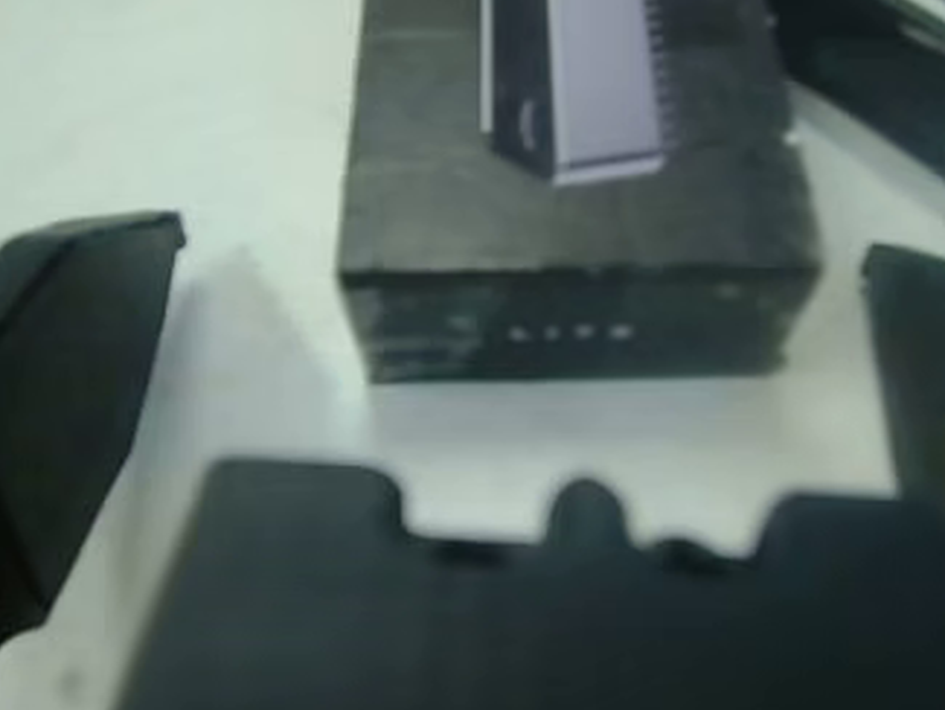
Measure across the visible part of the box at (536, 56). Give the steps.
Actual size ≈ 5.3 cm
Edge pixels: (358, 59), (774, 52)
Size in pixels = √((774 − 358)² + (59 − 52)²) = 416 px
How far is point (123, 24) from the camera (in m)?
0.15
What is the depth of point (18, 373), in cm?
7.9
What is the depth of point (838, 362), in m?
0.12
